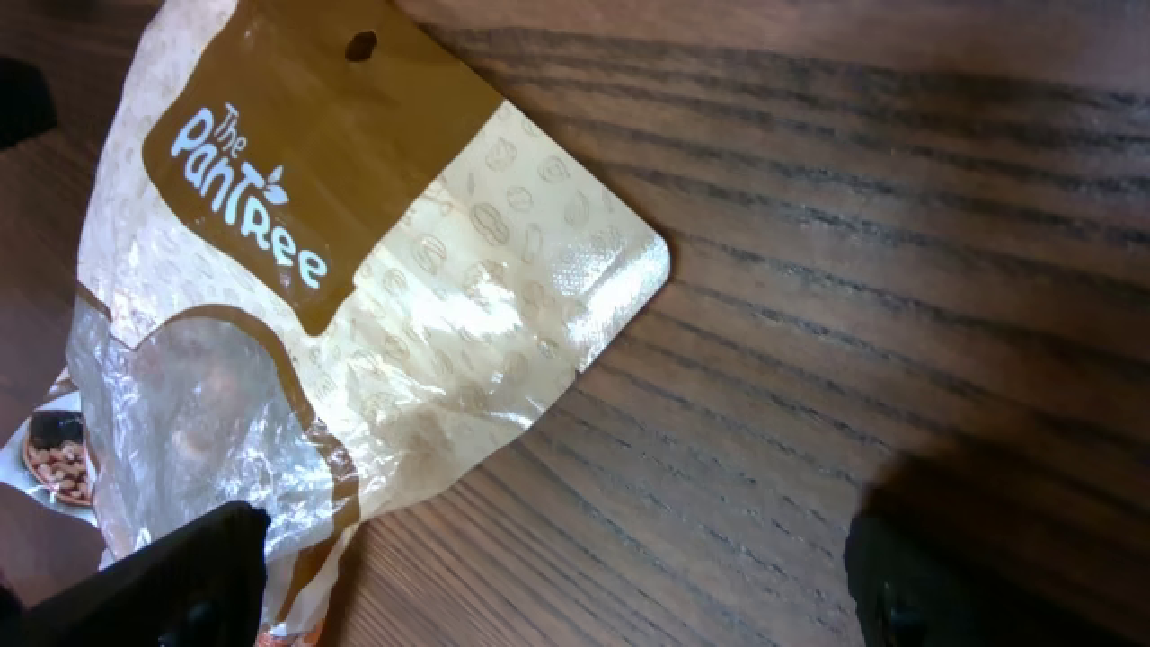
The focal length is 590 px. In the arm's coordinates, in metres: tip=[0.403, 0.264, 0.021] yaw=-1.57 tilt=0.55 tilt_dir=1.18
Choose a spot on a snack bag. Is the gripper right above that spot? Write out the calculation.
Snack bag: at (369, 268)
Spot straight below the gripper: (635, 468)
Gap right in the picture ≈ -0.048 m
Gap up in the picture ≈ 0.039 m
Picture right, in the arm's axes = (cos(yaw), sin(yaw)) = (cos(-1.57), sin(-1.57)) = (0.001, -1.000)
Picture up, in the arm's axes = (-sin(yaw), cos(yaw)) = (1.000, 0.001)
Move = gap right · picture right + gap up · picture up = -0.048 · (0.001, -1.000) + 0.039 · (1.000, 0.001) = (0.039, 0.048) m
Target = tip + move = (0.403, 0.264) + (0.039, 0.048) = (0.442, 0.312) m
Length of the move = √(0.039² + 0.048²) = 0.062 m
Lined up (within 0.02 m)? 0.062 ≥ 0.02, so no
